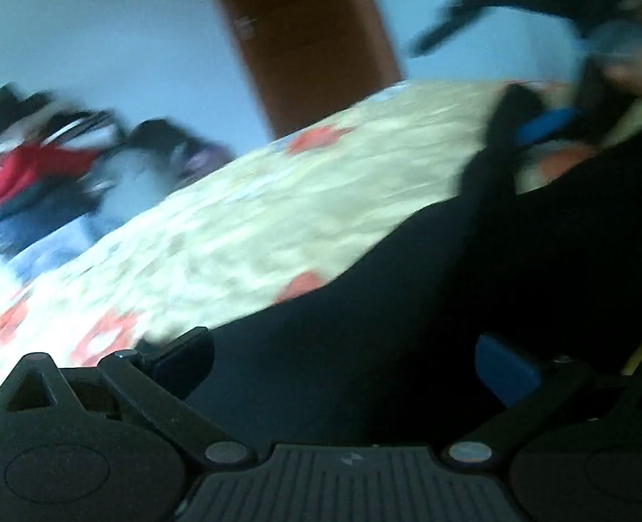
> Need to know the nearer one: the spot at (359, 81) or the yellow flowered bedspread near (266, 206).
yellow flowered bedspread near (266, 206)
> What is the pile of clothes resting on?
The bed
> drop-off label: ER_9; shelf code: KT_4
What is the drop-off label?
The drop-off label is ER_9.
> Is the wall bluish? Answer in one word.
Yes
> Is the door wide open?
No, the door looks closed.
